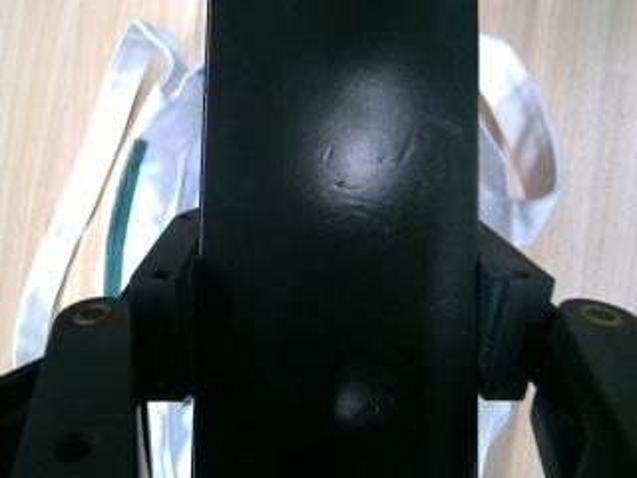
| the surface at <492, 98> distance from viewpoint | 24 centimeters |
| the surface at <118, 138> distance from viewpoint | 33 centimeters |
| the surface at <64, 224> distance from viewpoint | 32 centimeters |
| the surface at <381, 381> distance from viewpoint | 7 centimeters |
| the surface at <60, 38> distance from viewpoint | 34 centimeters |
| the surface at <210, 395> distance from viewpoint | 7 centimeters |
